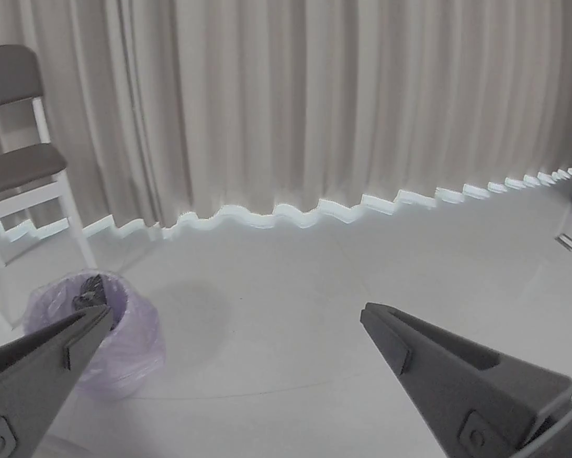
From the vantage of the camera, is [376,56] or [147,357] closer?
[147,357]

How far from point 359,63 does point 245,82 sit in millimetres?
379

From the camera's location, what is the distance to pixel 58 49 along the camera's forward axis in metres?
0.565

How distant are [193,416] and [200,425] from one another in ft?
0.081

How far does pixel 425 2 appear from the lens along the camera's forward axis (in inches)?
25.66

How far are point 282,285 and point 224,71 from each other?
27.58 inches

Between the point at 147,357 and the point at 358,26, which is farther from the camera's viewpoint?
the point at 358,26

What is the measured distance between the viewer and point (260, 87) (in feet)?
2.697

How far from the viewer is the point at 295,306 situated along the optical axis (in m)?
0.772

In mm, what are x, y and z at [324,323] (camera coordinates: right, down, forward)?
(108, 253, 739)

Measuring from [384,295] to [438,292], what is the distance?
0.196 meters

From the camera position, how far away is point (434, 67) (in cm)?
80.7

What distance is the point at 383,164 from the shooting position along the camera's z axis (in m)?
1.037

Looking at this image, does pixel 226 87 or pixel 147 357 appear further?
pixel 226 87

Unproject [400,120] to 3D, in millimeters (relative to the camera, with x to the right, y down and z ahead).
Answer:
(418, -364, 896)

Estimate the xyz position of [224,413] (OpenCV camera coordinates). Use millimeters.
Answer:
(-113, 393, 521)

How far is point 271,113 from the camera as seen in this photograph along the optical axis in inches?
34.98

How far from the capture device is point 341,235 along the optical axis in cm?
104.6

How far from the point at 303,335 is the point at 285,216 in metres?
0.525

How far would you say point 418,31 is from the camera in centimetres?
70.1

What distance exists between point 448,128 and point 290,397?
3.395ft
